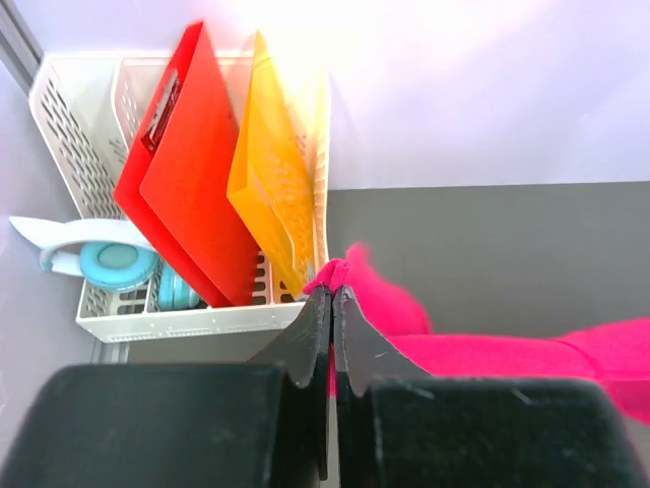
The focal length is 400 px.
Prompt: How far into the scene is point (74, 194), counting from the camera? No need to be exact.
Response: 50 cm.

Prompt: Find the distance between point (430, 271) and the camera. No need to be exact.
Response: That's 66 cm.

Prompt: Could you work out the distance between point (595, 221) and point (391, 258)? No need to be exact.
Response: Just about 41 cm.

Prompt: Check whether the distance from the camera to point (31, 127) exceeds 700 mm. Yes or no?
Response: no

